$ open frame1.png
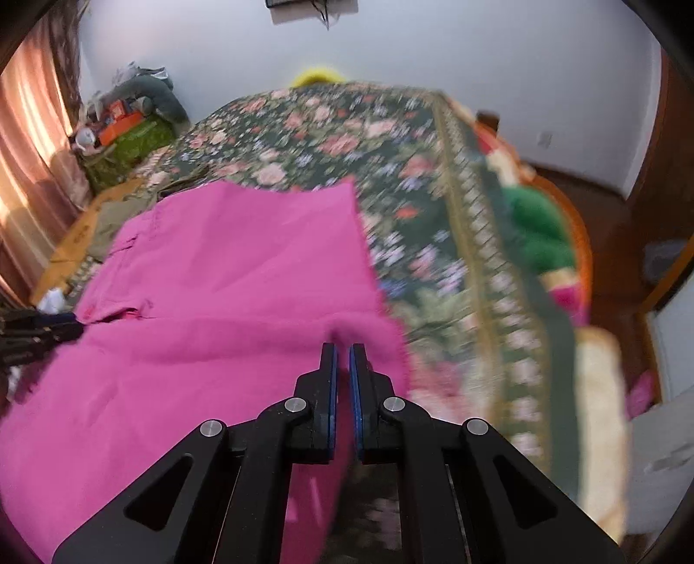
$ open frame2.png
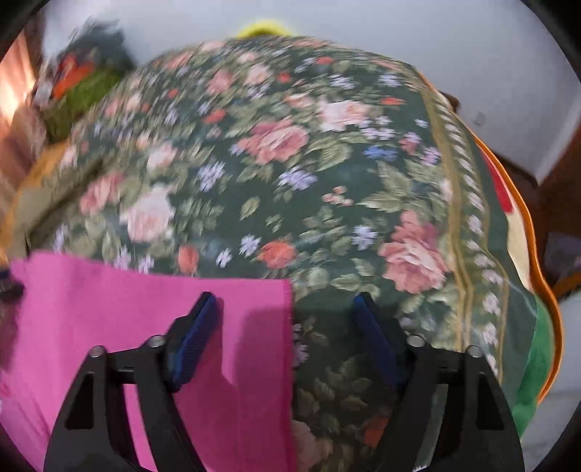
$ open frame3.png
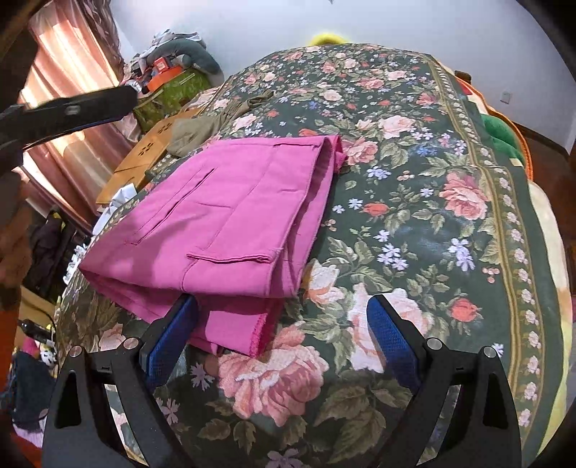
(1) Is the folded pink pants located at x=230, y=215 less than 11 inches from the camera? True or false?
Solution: True.
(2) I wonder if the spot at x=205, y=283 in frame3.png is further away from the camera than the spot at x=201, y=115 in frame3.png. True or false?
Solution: False.
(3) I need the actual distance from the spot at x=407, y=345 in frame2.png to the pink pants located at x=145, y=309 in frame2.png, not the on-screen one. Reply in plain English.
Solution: Between the spot at x=407, y=345 in frame2.png and the pink pants located at x=145, y=309 in frame2.png, the distance is 5.8 inches.
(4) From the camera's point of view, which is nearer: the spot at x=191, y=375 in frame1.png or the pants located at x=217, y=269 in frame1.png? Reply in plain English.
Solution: For the spot at x=191, y=375 in frame1.png versus the pants located at x=217, y=269 in frame1.png, closer to the camera is the spot at x=191, y=375 in frame1.png.
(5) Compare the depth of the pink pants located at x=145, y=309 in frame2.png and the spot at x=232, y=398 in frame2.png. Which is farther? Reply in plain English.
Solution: Of the pink pants located at x=145, y=309 in frame2.png and the spot at x=232, y=398 in frame2.png, the one sitting further away is the pink pants located at x=145, y=309 in frame2.png.
